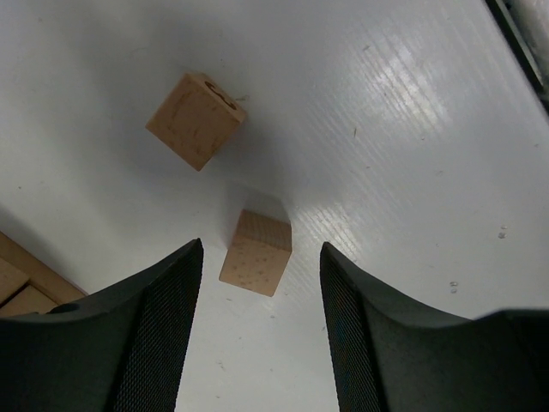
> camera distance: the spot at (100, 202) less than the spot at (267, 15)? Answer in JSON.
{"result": false}
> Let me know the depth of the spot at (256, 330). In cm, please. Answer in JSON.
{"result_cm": 22.0}
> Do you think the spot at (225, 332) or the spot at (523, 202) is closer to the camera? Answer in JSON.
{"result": "spot at (523, 202)"}
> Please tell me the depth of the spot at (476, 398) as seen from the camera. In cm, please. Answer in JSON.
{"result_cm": 4.2}
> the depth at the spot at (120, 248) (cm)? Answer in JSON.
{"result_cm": 20.0}
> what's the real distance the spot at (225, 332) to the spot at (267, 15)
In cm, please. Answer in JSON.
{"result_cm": 18.6}
